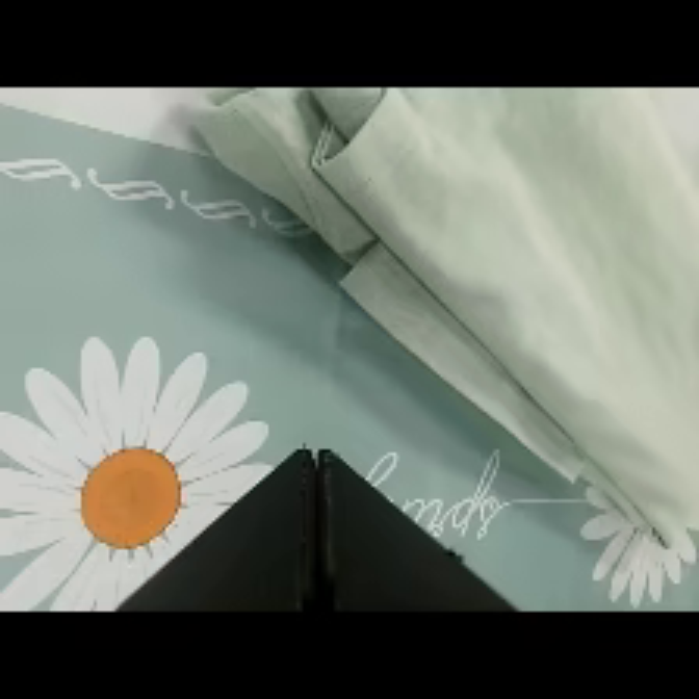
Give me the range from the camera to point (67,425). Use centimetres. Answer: 26.8
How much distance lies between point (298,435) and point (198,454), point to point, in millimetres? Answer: 45
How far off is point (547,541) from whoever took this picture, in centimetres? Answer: 39.7
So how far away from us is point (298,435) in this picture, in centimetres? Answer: 31.6
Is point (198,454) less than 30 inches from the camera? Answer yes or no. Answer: Yes
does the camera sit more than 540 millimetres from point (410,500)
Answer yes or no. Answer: No
